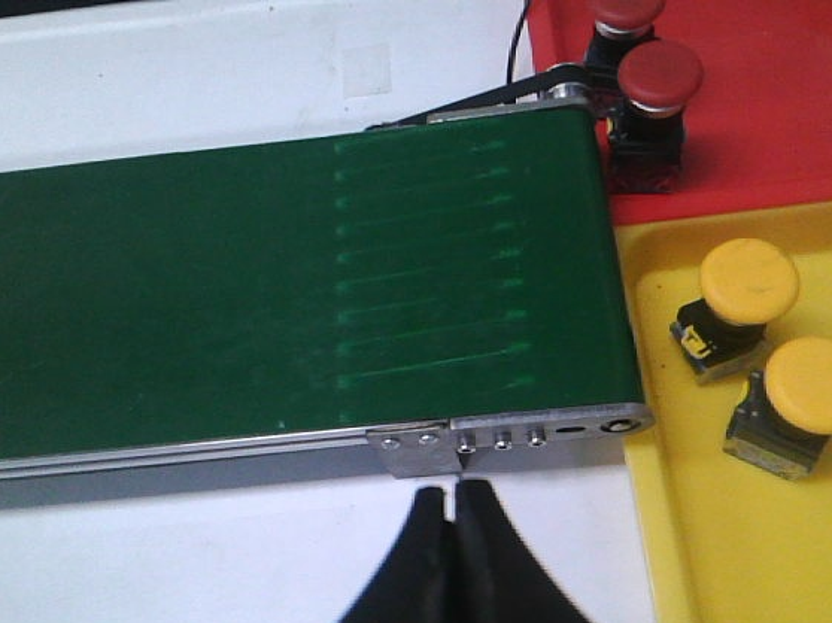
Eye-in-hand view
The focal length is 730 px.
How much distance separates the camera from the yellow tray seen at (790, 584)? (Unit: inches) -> The camera is 12 inches from the yellow tray seen at (790, 584).
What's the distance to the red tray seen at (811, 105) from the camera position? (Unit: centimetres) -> Roughly 41 centimetres from the viewpoint.
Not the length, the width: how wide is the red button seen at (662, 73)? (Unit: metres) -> Maybe 0.04 metres.
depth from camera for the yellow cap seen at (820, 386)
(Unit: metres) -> Maybe 0.27 metres.
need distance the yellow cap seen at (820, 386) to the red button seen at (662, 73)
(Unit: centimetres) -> I'd say 16 centimetres.
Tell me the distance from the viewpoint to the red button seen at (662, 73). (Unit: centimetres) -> The depth is 33 centimetres.
